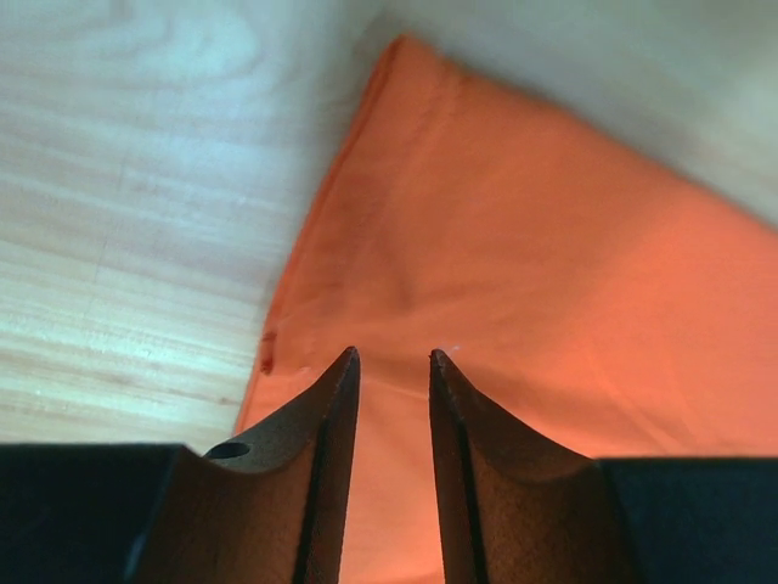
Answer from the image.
(1) Hey, is the hand aimed at the puckered orange cloth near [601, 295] to within about 4 centimeters?
[a] Yes [b] No
Solution: b
(2) How far ahead along the tool axis is the puckered orange cloth from the TCP?
[a] 30.3 centimeters [b] 7.0 centimeters [c] 3.4 centimeters [d] 14.6 centimeters
Solution: c
